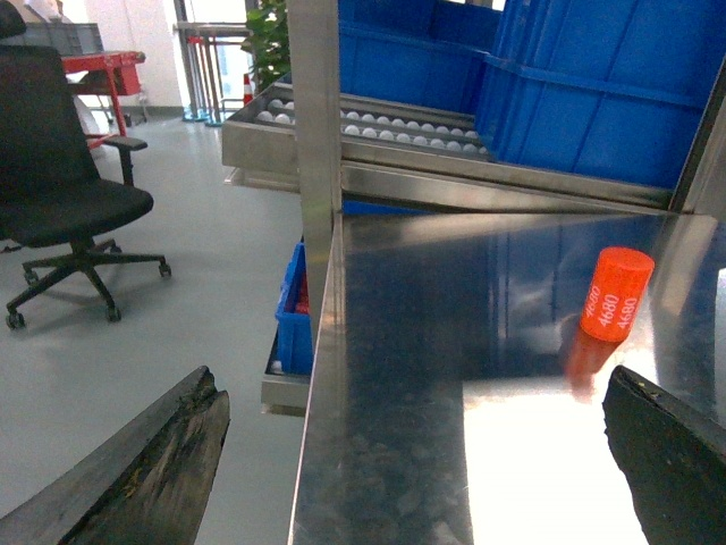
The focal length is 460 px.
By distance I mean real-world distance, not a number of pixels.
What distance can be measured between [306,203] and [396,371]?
39.6 centimetres

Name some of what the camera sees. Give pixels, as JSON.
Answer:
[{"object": "office chair", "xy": [68, 193]}]

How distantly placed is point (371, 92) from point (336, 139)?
0.575 metres

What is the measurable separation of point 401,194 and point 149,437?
0.694 metres

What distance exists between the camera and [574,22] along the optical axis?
70.0cm

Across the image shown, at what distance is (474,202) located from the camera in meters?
0.754

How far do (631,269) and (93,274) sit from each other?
204.3 centimetres

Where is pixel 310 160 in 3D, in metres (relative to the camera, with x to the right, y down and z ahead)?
(-0.093, -0.186, 0.693)

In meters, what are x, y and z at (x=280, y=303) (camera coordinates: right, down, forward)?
(-0.201, 0.046, 1.012)

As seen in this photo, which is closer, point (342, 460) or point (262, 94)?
point (342, 460)

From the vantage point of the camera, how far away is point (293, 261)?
1.195 metres

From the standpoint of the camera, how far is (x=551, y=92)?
29.44 inches

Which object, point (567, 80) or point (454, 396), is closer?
point (454, 396)

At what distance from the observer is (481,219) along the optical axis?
0.727m

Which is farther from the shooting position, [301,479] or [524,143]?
[524,143]

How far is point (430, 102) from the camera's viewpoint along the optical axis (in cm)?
120.7

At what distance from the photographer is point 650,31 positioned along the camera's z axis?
2.293ft

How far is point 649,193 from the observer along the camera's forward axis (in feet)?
2.574
